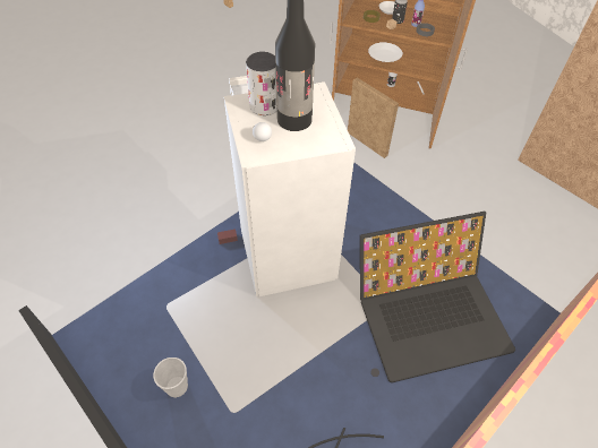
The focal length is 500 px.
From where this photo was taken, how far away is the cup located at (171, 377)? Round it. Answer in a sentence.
As far as I can tell, the cup located at (171, 377) is 1.2 m from the camera.
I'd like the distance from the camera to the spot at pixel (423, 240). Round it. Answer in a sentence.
From where the picture was taken, the spot at pixel (423, 240) is about 1.3 m away.
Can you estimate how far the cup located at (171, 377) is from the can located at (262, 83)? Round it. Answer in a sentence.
The straight-line distance between the can located at (262, 83) and the cup located at (171, 377) is 0.7 m.
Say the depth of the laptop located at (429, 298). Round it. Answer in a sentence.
In camera coordinates, the laptop located at (429, 298) has a depth of 1.4 m.
